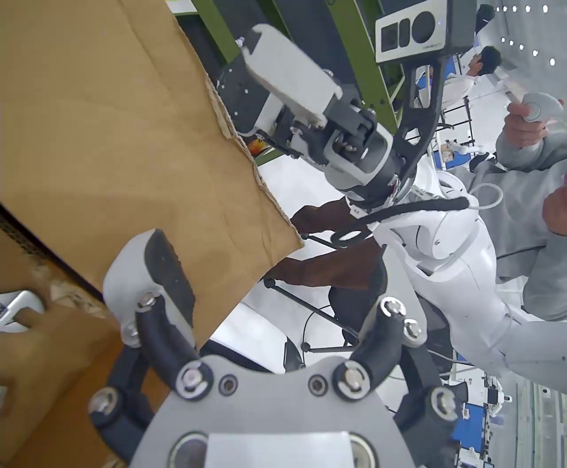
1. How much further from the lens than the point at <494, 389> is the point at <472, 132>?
0.78m.
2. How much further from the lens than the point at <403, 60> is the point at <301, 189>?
1.43m.
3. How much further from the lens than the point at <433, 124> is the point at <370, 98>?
0.35m.
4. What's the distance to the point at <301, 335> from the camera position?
That's 1.39m.
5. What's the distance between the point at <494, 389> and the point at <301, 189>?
Somewhere around 4.36m.
